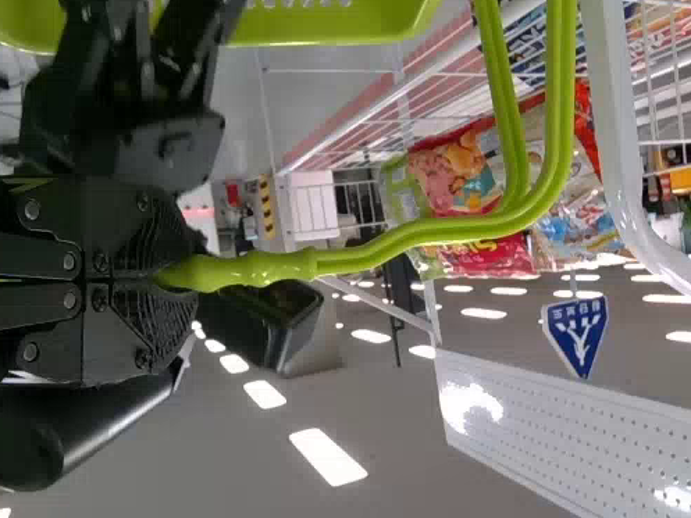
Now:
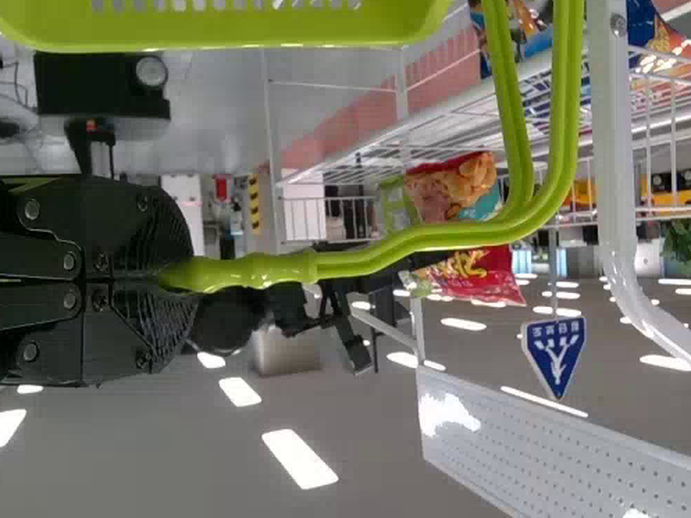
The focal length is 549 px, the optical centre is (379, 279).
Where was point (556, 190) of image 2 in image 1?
moved
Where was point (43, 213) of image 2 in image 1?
on the gripper
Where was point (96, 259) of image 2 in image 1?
on the gripper
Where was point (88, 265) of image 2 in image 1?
on the gripper
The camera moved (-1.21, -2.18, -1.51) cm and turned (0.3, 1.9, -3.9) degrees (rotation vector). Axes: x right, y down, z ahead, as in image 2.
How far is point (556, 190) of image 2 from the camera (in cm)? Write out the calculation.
Match in image 1: it moved, so can't triangulate
Depth: about 19.9 cm
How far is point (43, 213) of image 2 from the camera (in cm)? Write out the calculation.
Match in image 1: it moves with the camera, so can't triangulate
Depth: about 14.4 cm
